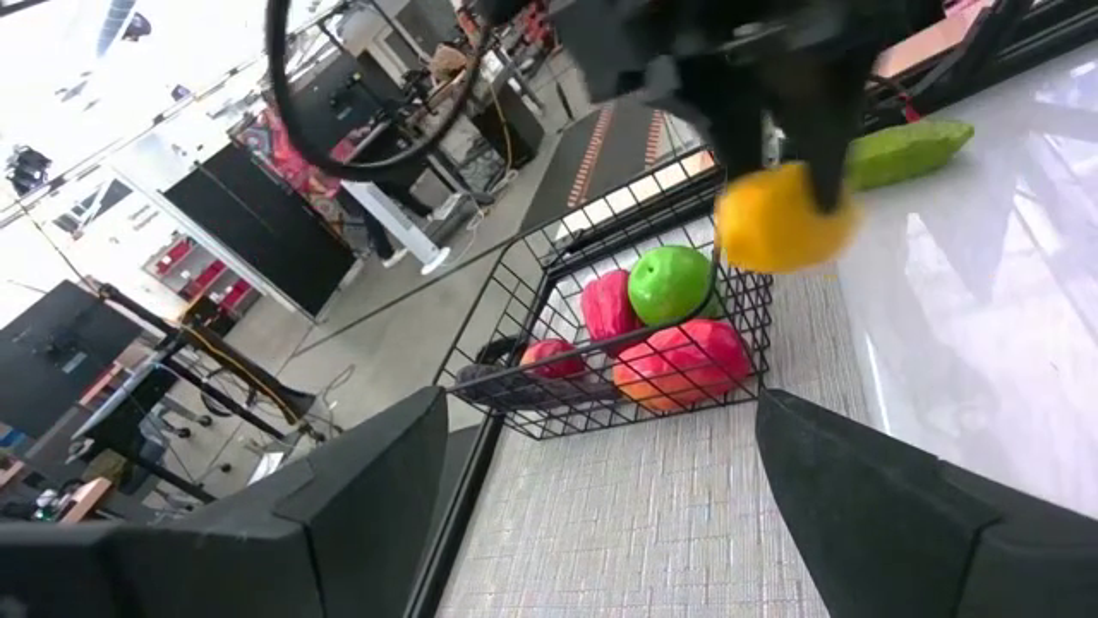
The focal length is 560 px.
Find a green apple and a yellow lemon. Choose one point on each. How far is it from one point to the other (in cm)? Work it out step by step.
Green apple: pixel (669, 277), depth: about 47.3 cm
Yellow lemon: pixel (776, 234), depth: about 23.7 cm
Gap in the image plane: about 0.4 cm
Depth gap = 47.3 - 23.7 = 23.6 cm
Total distance = sqrt(gap in the image plane^2 + depth gap^2) = sqrt(0.4^2 + 23.6^2) = 23.6 cm
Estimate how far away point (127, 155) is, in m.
4.292
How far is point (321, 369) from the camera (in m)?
4.153
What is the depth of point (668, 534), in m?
0.390
